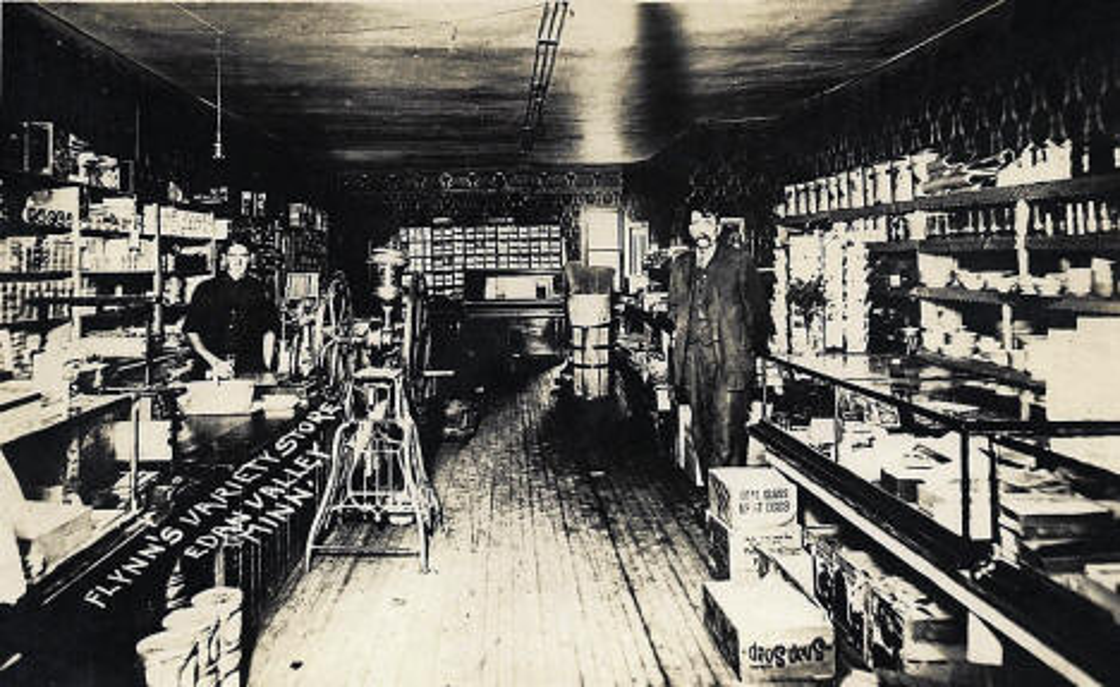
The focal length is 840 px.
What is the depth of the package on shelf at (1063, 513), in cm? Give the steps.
Opposite edges: (999, 515), (1114, 515)
Actual size ≈ 28.7 cm
Size in pixels = 1114 - 999 = 115 px
Depth = focal length × actual size / size in pixels = 840 × 28.7 / 115 = 209.6 cm
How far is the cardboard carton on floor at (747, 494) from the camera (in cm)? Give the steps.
Opposite edges: (707, 496), (797, 496)
Actual size ≈ 39.2 cm
Size in pixels = 797 - 707 = 90 px
Depth = focal length × actual size / size in pixels = 840 × 39.2 / 90 = 365.9 cm
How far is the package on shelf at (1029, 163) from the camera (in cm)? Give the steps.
Opposite edges: (996, 172), (1073, 163)
Actual size ≈ 36.6 cm
Size in pixels = √((1073 - 996)² + (172 - 163)²) = 78 px
Depth = focal length × actual size / size in pixels = 840 × 36.6 / 78 = 394.2 cm
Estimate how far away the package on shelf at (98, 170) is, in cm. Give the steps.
Opposite edges: (73, 164), (121, 175)
Actual size ≈ 34.4 cm
Size in pixels = √((121 - 73)² + (175 - 164)²) = 49 px
Depth = focal length × actual size / size in pixels = 840 × 34.4 / 49 = 589.7 cm
